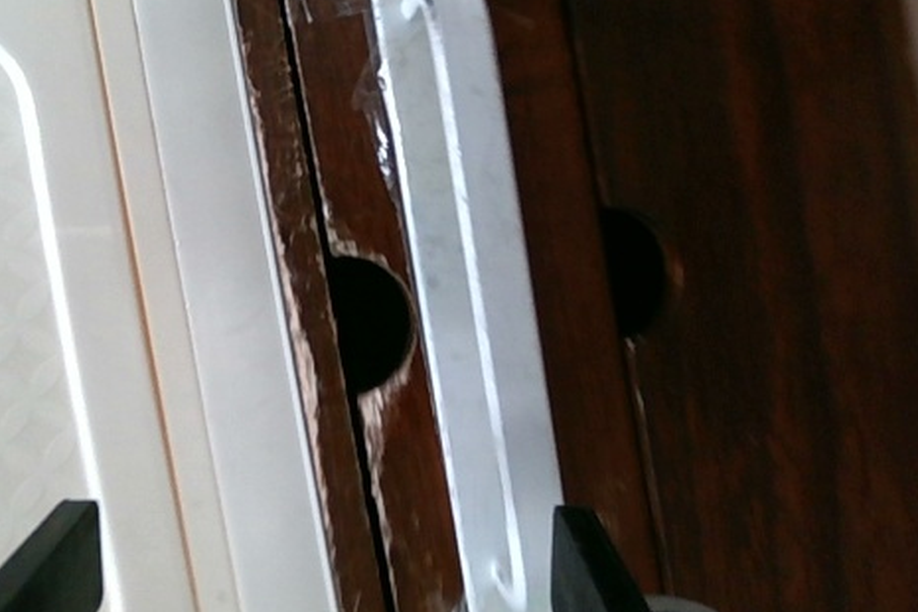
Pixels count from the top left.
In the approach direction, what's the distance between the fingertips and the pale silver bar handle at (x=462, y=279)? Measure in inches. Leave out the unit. 2.1
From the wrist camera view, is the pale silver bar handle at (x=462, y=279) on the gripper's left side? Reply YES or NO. NO
